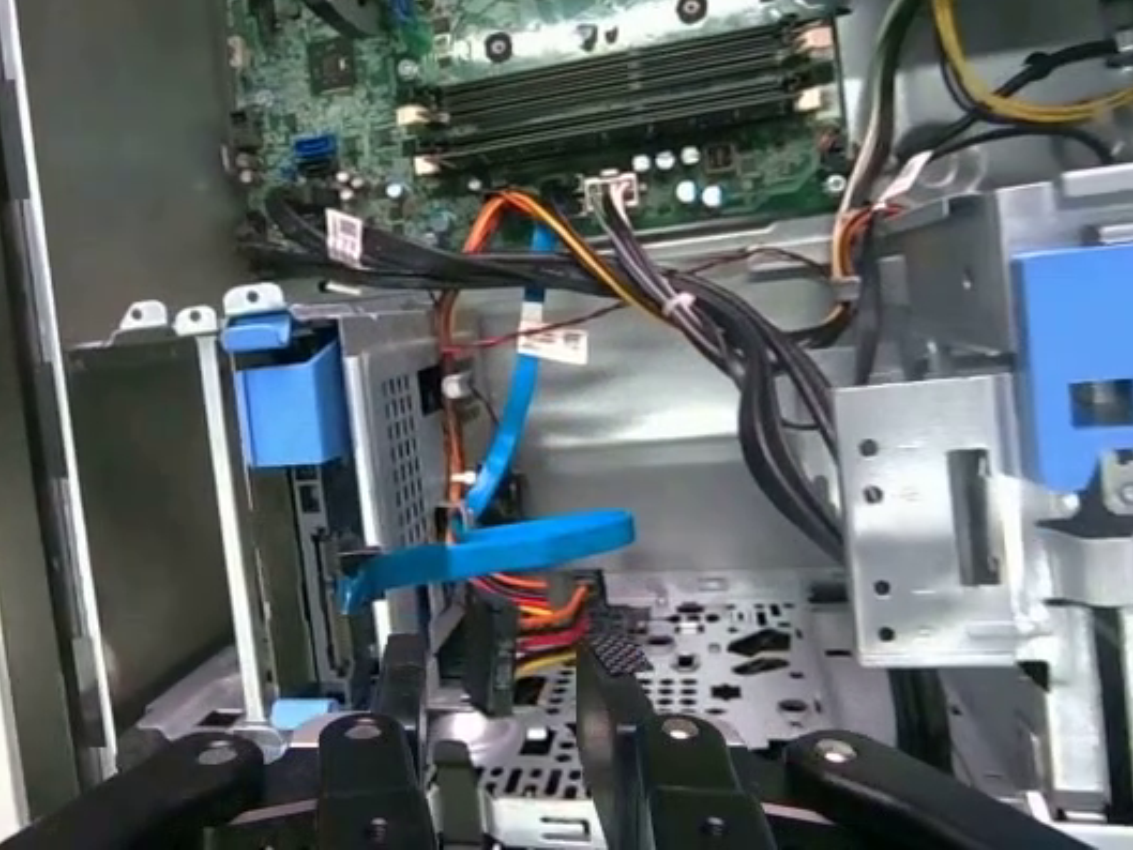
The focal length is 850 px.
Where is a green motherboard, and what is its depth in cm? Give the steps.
Location: (557, 9)
Endpoints: (230, 34), (834, 34)
Size in pixels = 834 - 230 = 604 px
Physical size ~ 24.6 cm
Depth = focal length * physical size / size in pixels = 850 * 24.6 / 604 = 34.6 cm
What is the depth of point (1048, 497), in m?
0.171
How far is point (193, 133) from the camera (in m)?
0.342
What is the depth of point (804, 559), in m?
0.338
